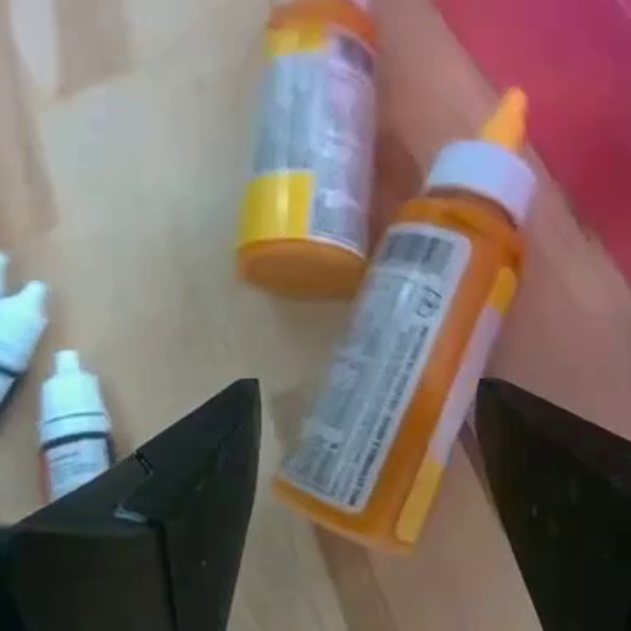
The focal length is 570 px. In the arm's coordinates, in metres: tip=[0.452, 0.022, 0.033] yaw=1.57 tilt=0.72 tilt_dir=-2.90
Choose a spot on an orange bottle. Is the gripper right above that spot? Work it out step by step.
Orange bottle: pixel (407, 367)
Where the gripper would land: (386, 417)
Error right in the picture ≈ 0.004 m
Error up in the picture ≈ 0.010 m
Picture right, in the arm's axes = (cos(yaw), sin(yaw)) = (cos(1.57), sin(1.57)) = (0.001, 1.000)
Picture up, in the arm's axes = (-sin(yaw), cos(yaw)) = (-1.000, 0.001)
Move = error right · picture right + error up · picture up = 0.004 · (0.001, 1.000) + 0.010 · (-1.000, 0.001) = (-0.010, 0.004) m
Goal = tip + move = (0.452, 0.022) + (-0.010, 0.004) = (0.442, 0.026) m
Distance to move = √((-0.010)² + 0.004²) = 0.011 m
Lined up (within 0.02 m)? 0.011 < 0.02, so yes
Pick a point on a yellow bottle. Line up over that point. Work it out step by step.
Yellow bottle: pixel (307, 149)
Where the gripper would land: (386, 417)
Error right in the picture ≈ -0.018 m
Error up in the picture ≈ 0.065 m
Picture right, in the arm's axes = (cos(yaw), sin(yaw)) = (cos(1.57), sin(1.57)) = (0.001, 1.000)
Picture up, in the arm's axes = (-sin(yaw), cos(yaw)) = (-1.000, 0.001)
Move = error right · picture right + error up · picture up = -0.018 · (0.001, 1.000) + 0.065 · (-1.000, 0.001) = (-0.065, -0.018) m
Goal = tip + move = (0.452, 0.022) + (-0.065, -0.018) = (0.387, 0.004) m
Distance to move = √((-0.065)² + (-0.018)²) = 0.067 m
Already lined up (within 0.02 m)? 0.067 ≥ 0.02, so no
